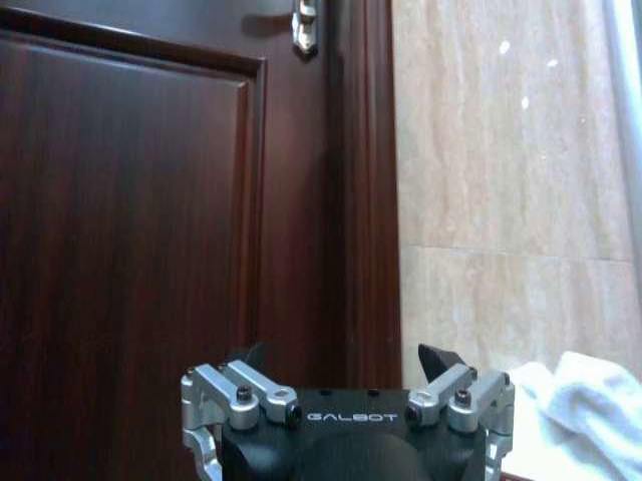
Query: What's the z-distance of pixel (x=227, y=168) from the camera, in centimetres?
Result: 54.3
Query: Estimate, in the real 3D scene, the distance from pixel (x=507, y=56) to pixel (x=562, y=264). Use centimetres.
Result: 29.7
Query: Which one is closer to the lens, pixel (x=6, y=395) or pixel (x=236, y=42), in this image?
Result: pixel (x=6, y=395)
